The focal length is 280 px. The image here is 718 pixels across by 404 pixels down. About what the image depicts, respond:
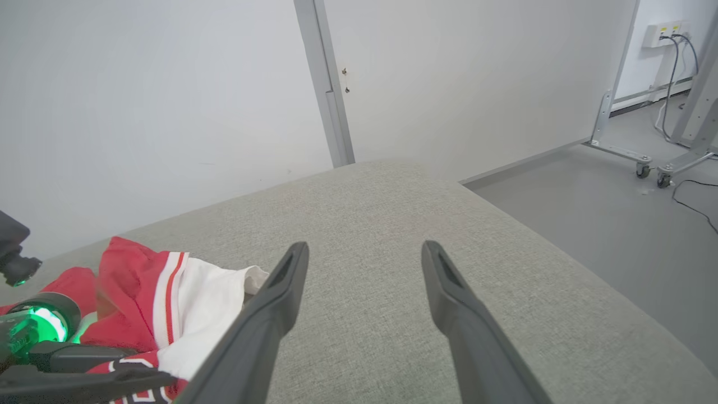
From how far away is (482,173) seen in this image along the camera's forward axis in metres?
0.889

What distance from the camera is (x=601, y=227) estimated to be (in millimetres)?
733

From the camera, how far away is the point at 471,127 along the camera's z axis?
800 mm

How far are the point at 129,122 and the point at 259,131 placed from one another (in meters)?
0.216

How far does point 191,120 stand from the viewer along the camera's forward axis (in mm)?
502

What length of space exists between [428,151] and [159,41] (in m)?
0.638

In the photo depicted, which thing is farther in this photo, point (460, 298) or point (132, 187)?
point (132, 187)

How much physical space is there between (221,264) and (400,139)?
22.13 inches

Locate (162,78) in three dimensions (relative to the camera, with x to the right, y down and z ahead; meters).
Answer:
(-0.330, -0.208, 0.461)

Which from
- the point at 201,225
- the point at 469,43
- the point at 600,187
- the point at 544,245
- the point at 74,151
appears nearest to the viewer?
the point at 544,245

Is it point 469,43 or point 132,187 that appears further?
point 469,43

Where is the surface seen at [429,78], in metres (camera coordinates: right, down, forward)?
(0.181, -0.307, 0.691)

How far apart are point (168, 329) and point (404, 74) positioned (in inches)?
26.10

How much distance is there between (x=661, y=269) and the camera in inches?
23.55

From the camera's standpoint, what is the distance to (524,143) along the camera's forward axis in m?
0.901

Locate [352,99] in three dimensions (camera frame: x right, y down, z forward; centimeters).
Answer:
(-1.1, -23.8, 64.5)

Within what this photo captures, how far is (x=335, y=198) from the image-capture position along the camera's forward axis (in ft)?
1.220

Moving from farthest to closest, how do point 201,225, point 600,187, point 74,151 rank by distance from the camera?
point 600,187 > point 74,151 > point 201,225

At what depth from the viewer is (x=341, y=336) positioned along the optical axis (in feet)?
0.669

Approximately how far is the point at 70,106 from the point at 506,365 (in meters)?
0.648

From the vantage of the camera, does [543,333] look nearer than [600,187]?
Yes

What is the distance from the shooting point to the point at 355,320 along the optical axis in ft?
0.697

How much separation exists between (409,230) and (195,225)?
277 mm
